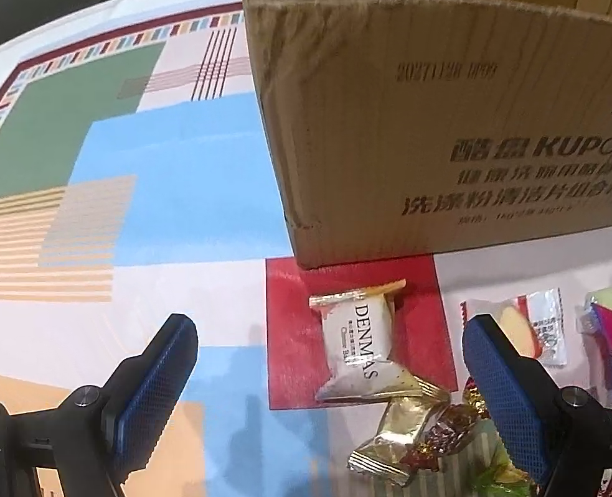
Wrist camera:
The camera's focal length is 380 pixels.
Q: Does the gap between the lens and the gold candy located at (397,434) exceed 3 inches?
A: Yes
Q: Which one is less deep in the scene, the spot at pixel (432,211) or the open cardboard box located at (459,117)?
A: The open cardboard box located at (459,117)
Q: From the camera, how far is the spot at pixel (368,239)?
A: Around 7.3 inches
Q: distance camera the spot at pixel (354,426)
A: Around 6.8 inches
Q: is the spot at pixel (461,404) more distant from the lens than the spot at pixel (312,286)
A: No
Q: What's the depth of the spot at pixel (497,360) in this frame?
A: Around 3.4 inches
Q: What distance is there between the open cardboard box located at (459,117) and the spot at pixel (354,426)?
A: Around 5.8 inches
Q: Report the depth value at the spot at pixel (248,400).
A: Around 7.2 inches
